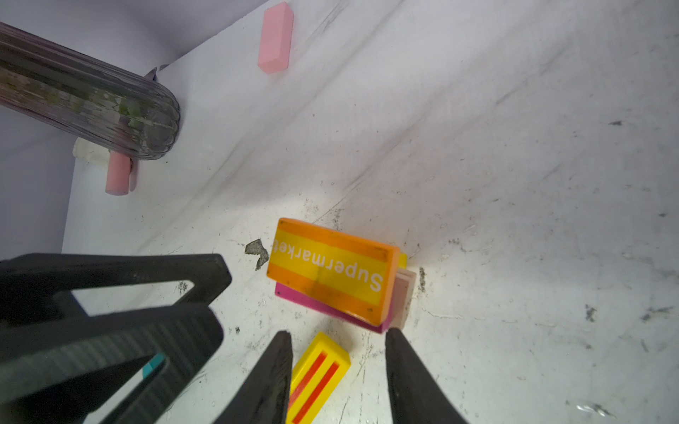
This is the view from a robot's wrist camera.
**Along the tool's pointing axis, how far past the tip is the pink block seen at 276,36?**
It's 22.8 centimeters.

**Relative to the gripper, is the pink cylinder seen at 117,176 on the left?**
Yep.

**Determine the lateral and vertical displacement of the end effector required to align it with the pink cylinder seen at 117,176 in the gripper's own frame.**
Go 31.3 centimeters left and 3.3 centimeters down.

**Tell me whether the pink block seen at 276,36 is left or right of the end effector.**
left

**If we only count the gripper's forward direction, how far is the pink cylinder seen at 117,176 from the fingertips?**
It's 27.0 centimeters.

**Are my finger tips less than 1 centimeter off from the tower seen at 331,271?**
Nope.

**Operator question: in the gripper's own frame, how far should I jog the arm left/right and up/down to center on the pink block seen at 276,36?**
Shift 5.7 centimeters left and 12.2 centimeters up.

